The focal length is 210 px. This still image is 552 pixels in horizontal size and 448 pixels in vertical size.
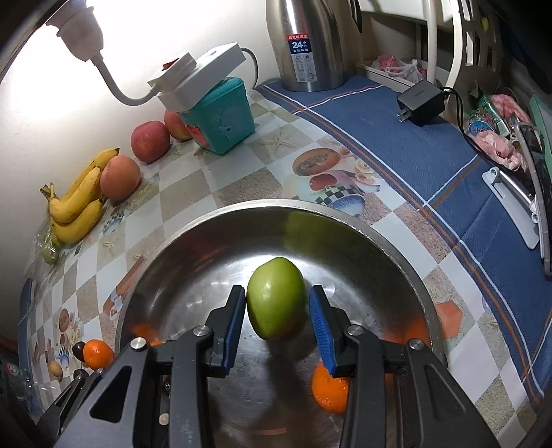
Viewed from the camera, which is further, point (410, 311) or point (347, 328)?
point (410, 311)

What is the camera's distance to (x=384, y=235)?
0.511ft

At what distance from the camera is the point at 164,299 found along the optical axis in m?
0.162

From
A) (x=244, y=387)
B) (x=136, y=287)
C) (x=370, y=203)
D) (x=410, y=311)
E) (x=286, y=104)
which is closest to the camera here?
(x=410, y=311)

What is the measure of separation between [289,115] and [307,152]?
0.100 m

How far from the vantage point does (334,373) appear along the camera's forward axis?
0.064 meters

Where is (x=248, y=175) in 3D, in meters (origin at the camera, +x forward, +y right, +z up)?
(0.224, -0.029, 0.068)

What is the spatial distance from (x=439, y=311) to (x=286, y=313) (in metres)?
0.116

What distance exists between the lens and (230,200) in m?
0.211

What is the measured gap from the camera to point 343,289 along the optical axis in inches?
5.63

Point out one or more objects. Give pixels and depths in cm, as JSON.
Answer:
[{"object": "steel bowl", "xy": [368, 270], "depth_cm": 13.0}]

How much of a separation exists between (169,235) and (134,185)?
148 mm

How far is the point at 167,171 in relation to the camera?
27.6 cm

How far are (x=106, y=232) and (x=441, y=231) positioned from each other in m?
0.417

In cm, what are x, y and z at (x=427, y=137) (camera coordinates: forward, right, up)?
(20.1, 20.0, 13.1)

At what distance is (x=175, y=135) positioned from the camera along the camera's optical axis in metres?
0.299

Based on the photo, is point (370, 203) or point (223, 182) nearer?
point (370, 203)

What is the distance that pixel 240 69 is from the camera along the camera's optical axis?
328mm
